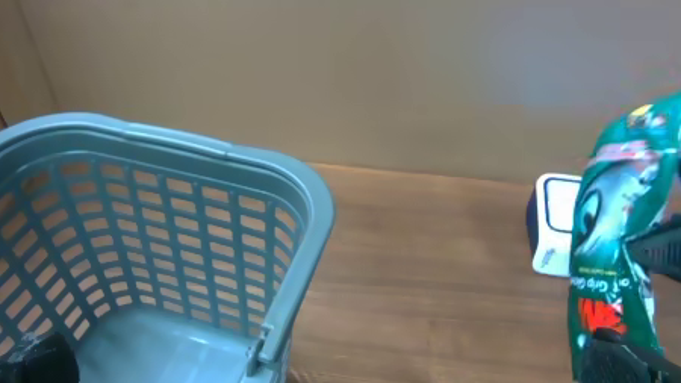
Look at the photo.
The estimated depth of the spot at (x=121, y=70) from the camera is 772 mm.
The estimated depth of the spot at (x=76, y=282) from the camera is 523 mm.
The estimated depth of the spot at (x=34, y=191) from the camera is 420 mm.
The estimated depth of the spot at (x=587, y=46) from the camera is 643 mm.
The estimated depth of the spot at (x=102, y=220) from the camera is 518 mm.
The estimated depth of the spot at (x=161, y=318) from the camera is 599 mm.
